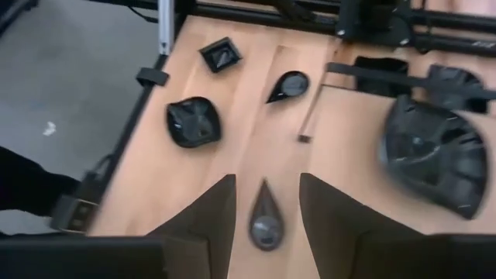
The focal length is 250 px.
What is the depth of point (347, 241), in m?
0.066
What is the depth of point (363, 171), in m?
0.223
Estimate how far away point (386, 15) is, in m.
0.413
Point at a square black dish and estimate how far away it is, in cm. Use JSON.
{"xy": [221, 54], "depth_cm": 45.8}
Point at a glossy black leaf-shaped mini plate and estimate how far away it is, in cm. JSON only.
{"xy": [191, 115], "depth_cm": 39.9}
